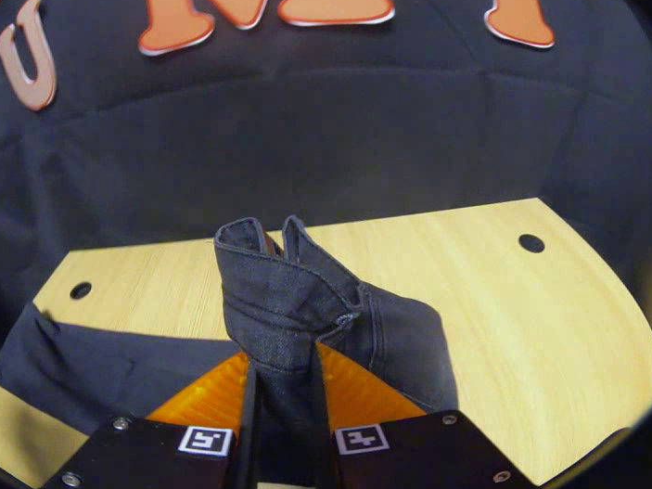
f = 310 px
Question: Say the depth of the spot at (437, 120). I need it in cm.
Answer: 40.2 centimeters

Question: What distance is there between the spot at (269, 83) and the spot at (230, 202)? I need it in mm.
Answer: 245 millimeters

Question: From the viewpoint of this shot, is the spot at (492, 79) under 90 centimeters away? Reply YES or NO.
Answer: YES

